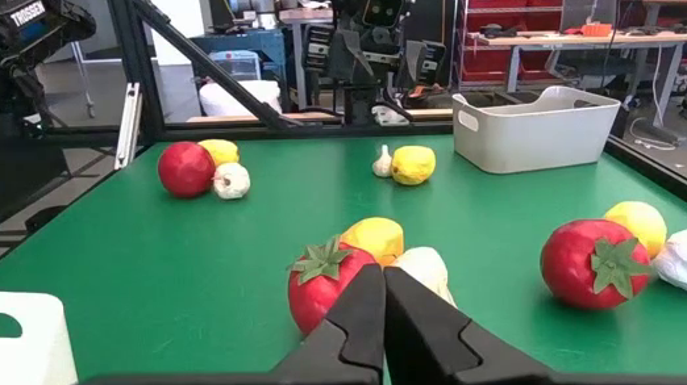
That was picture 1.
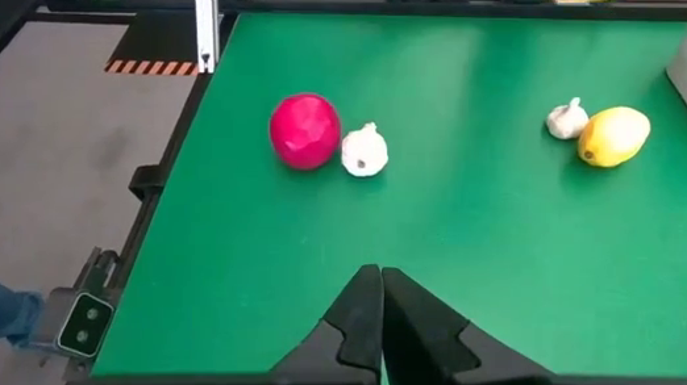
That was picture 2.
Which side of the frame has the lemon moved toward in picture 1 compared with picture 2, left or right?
left

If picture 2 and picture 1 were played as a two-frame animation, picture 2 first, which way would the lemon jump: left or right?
left

